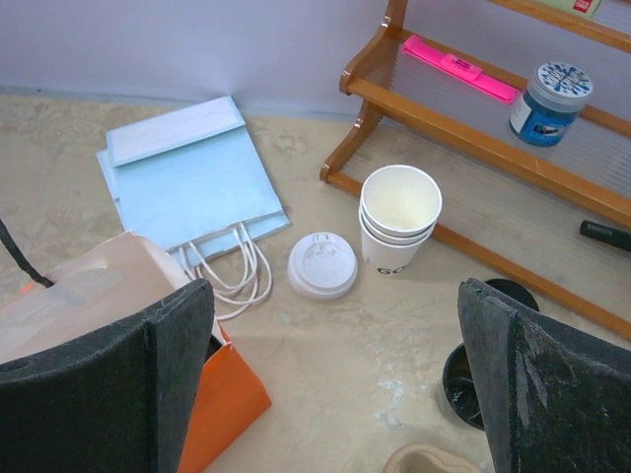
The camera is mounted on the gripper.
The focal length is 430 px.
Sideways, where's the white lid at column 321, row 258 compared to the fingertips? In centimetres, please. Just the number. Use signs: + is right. -2
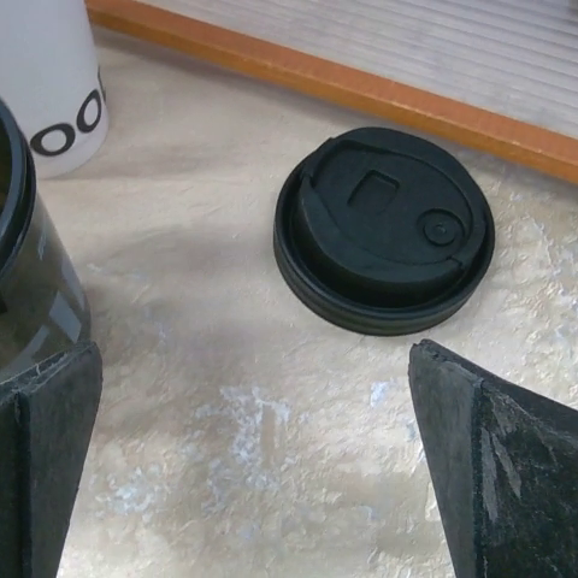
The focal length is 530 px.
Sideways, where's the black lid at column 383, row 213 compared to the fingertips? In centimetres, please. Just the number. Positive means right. +5
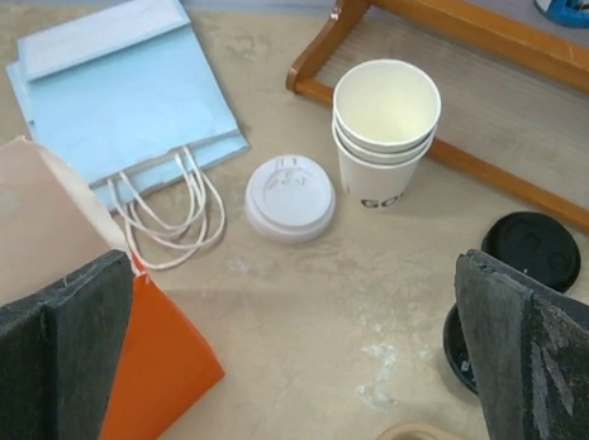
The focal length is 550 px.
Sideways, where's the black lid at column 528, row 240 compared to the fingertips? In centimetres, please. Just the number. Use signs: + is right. +22
